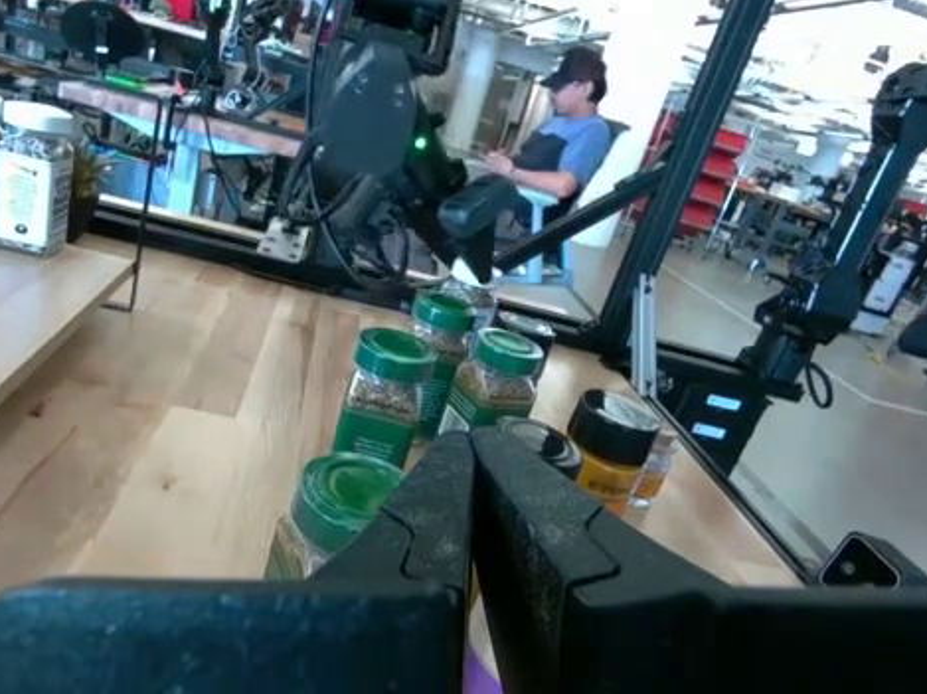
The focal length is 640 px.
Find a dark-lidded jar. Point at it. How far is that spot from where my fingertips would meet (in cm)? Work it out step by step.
Where the fingertips would meet: at (463, 454), depth ≈ 11.0 cm
Dark-lidded jar: at (380, 416), depth ≈ 35.3 cm
Forward = object depth - fingertip depth = 35.3 - 11.0 = 24.3 cm
Right of the fingertips ≈ -2.3 cm
Down from the fingertips ≈ 2.1 cm
Total distance = √(forward² + right² + down²) = √(24.3² + (-2.3)² + 2.1²) = 24.5 cm
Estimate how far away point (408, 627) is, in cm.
3.4
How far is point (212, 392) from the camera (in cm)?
46.9
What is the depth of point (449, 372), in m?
0.435
